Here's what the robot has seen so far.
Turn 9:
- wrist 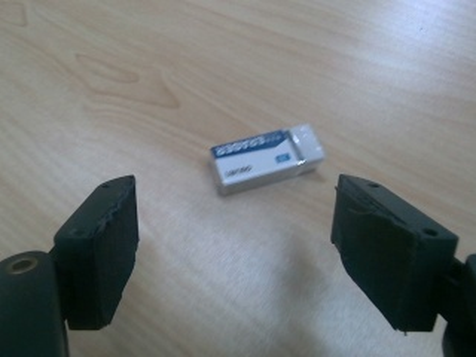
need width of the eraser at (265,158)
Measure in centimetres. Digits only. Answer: 2.0
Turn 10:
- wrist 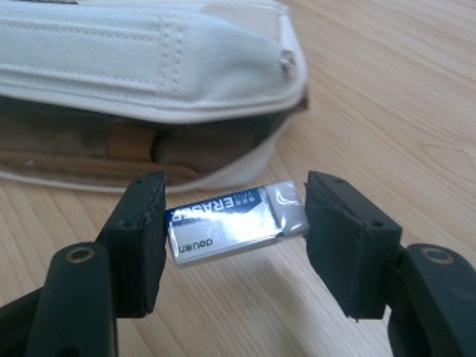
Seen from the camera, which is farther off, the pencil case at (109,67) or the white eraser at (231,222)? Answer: pencil case
